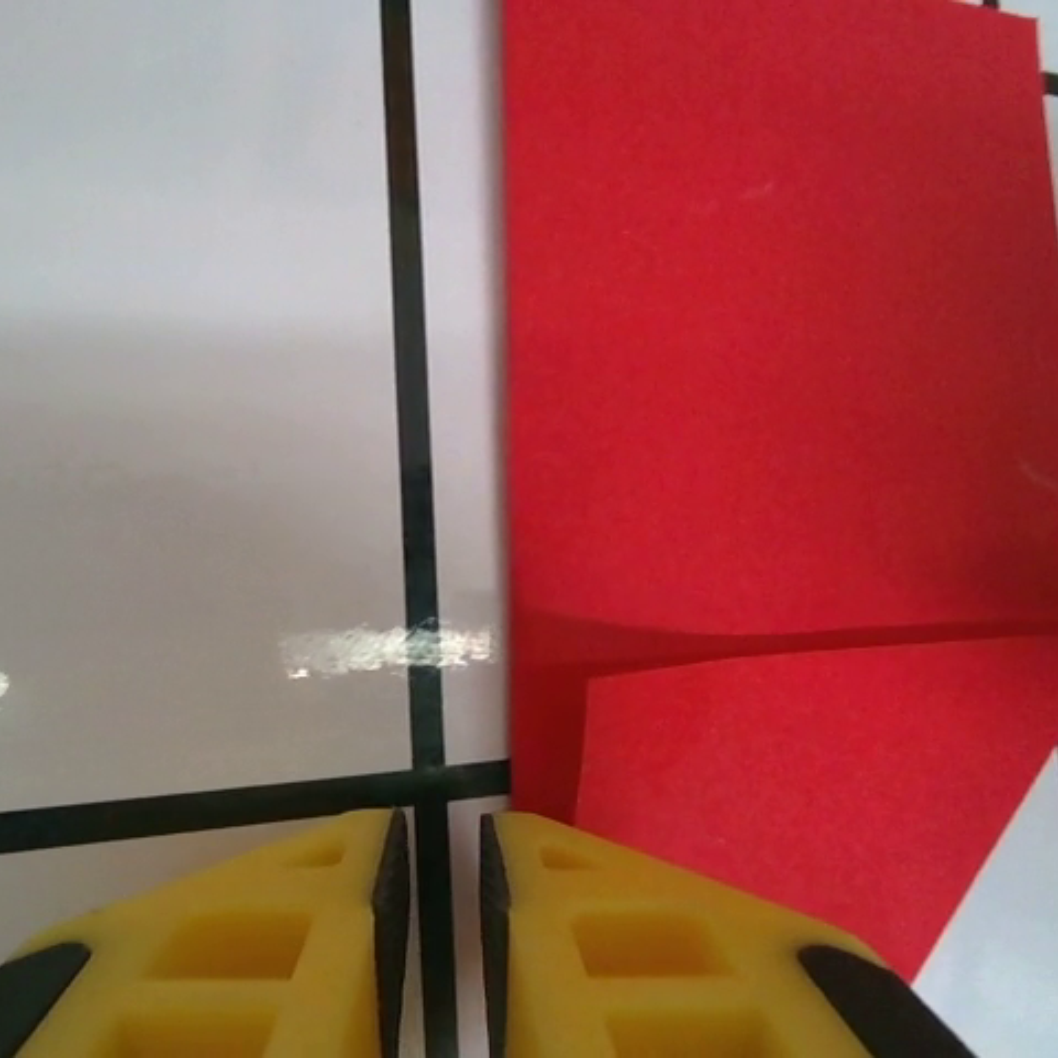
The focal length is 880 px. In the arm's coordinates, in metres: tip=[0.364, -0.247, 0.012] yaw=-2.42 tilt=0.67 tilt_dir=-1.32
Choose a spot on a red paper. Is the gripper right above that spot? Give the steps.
Red paper: at (801, 452)
Where the gripper would land: (432, 843)
Offset right in the picture ≈ 0.050 m
Offset up in the picture ≈ 0.048 m
Picture right, in the arm's axes = (cos(yaw), sin(yaw)) = (cos(-2.42), sin(-2.42)) = (-0.751, -0.661)
Picture up, in the arm's axes = (-sin(yaw), cos(yaw)) = (0.661, -0.751)
Move = offset right × picture right + offset up × picture up = 0.050 × (-0.751, -0.661) + 0.048 × (0.661, -0.751) = (-0.006, -0.069) m
Goal = tip + move = (0.364, -0.247) + (-0.006, -0.069) = (0.358, -0.316) m
Distance to move = √((-0.006)² + (-0.069)²) = 0.069 m
Lined up (within 0.02 m)? 0.069 ≥ 0.02, so no
